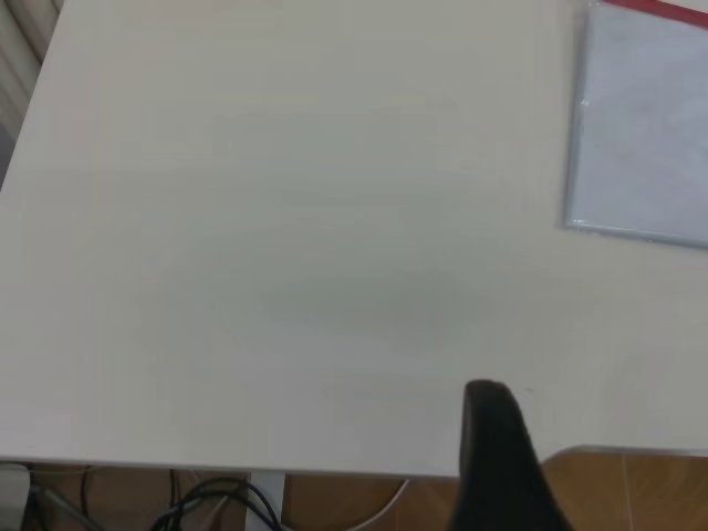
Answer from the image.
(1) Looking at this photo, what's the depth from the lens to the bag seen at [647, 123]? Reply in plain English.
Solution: The bag seen at [647, 123] is at a depth of 56.1 cm.
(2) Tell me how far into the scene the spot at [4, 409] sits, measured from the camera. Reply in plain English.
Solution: The z-distance from the camera to the spot at [4, 409] is 45.7 cm.
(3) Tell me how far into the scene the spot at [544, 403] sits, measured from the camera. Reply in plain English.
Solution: The camera sees the spot at [544, 403] at a depth of 46.9 cm.
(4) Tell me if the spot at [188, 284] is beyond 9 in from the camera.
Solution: Yes
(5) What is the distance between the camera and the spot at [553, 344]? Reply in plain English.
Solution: The depth of the spot at [553, 344] is 48.6 cm.
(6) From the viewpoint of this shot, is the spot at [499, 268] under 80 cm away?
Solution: Yes
